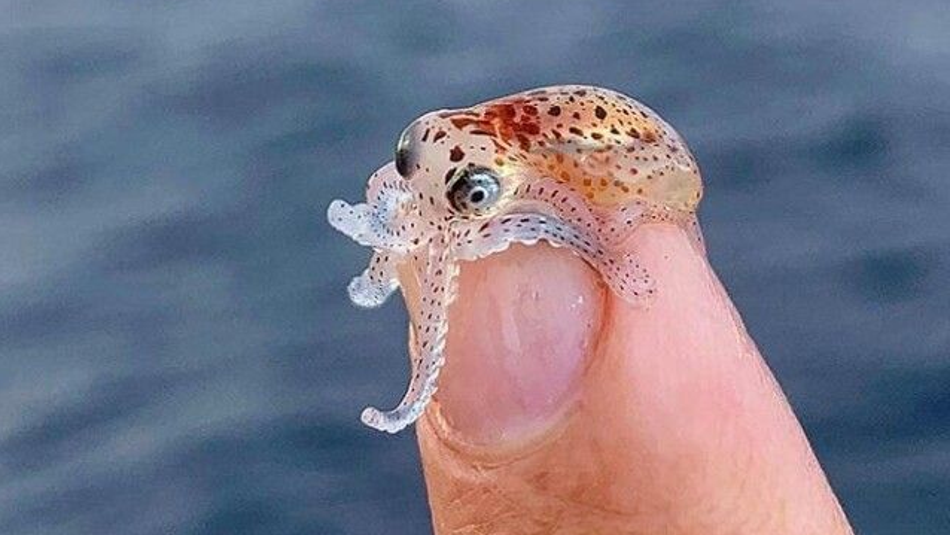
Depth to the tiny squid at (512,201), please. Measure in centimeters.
About 14.1 centimeters.
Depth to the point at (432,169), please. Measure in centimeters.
About 14.1 centimeters.
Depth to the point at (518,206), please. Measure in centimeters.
About 14.1 centimeters.
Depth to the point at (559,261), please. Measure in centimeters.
About 14.1 centimeters.
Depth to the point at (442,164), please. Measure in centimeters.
About 14.0 centimeters.
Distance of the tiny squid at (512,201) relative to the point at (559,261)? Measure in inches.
Close to 0.2 inches.
